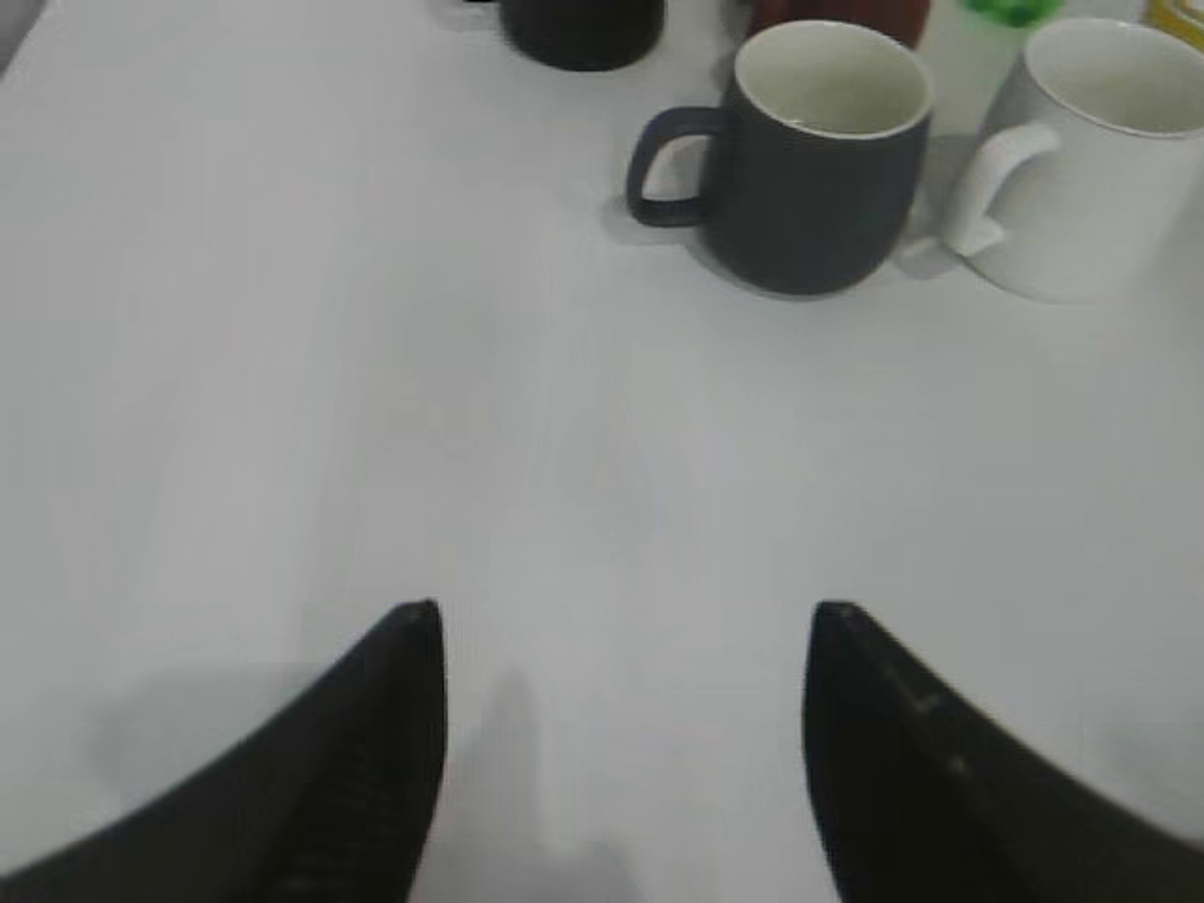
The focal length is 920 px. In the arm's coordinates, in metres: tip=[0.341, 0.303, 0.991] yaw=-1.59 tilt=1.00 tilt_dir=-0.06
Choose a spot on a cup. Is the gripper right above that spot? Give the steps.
Cup: pixel (1067, 198)
Going straight down, the gripper lands at: (565, 894)
Gap right in the picture ≈ 0.187 m
Gap up in the picture ≈ 0.244 m
Picture right, in the arm's axes = (cos(yaw), sin(yaw)) = (cos(-1.59), sin(-1.59)) = (-0.019, -1.000)
Picture up, in the arm's axes = (-sin(yaw), cos(yaw)) = (1.000, -0.019)
Move = gap right × picture right + gap up × picture up = 0.187 × (-0.019, -1.000) + 0.244 × (1.000, -0.019) = (0.240, -0.192) m
Target = tip + move = (0.341, 0.303) + (0.240, -0.192) = (0.581, 0.111) m
Distance to move = √(0.240² + (-0.192)²) = 0.307 m
Lined up (within 0.02 m)? 0.307 ≥ 0.02, so no
